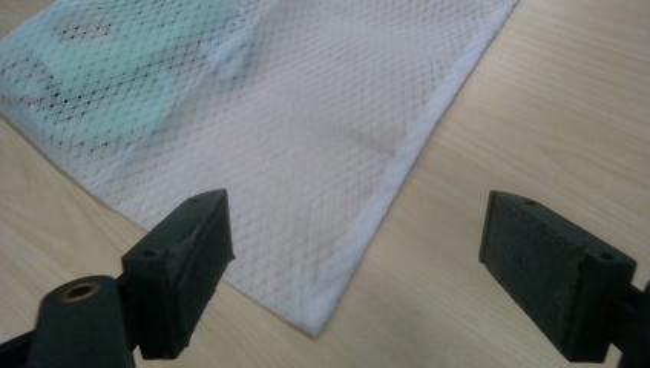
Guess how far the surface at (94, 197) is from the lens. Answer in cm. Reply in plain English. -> Measured from the camera, the surface at (94, 197) is 18.2 centimeters away.
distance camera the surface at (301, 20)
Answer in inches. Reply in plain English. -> The surface at (301, 20) lies at roughly 9.7 inches from the camera.
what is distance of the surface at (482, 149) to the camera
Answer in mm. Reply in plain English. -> The surface at (482, 149) is at a depth of 189 millimeters.
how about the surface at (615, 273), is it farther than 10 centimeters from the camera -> No
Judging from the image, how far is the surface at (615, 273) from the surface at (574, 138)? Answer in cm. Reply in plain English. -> The distance of the surface at (615, 273) from the surface at (574, 138) is about 16.2 centimeters.
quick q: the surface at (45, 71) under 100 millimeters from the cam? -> No
